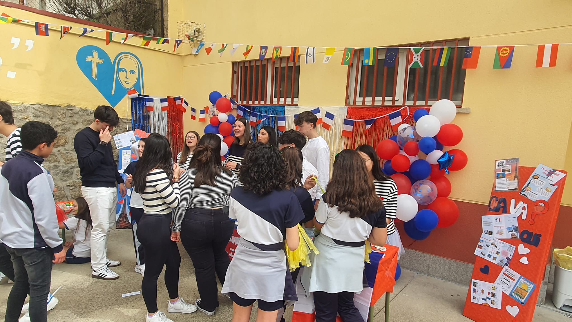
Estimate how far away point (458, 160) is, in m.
3.568
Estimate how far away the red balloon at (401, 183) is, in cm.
365.4
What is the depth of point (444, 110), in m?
3.531
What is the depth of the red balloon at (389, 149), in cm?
372.7
